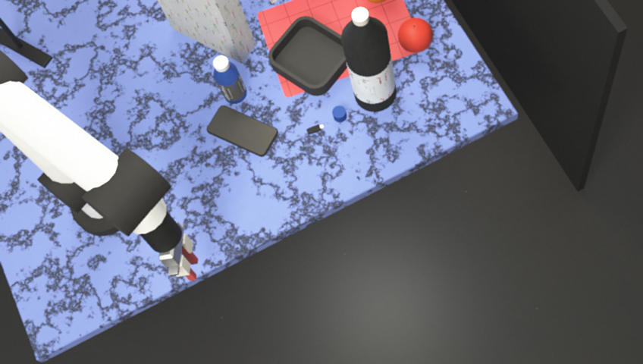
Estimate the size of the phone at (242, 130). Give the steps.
True size: about 14.2 cm
Edges: (213, 117), (272, 144)
Apparent size = sqrt((272 - 213)^2 + (144 - 117)^2) = 65 px
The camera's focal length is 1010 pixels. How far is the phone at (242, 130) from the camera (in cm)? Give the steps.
Depth = focal length * true size / apparent size = 1010 * 14.2 / 65 = 220.6 cm
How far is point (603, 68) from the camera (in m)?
2.064
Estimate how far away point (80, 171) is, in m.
1.624
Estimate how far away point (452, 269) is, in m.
2.629
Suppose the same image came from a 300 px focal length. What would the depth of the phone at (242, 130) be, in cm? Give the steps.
Depth = focal length * true size / apparent size = 300 * 14.2 / 65 = 65.5 cm
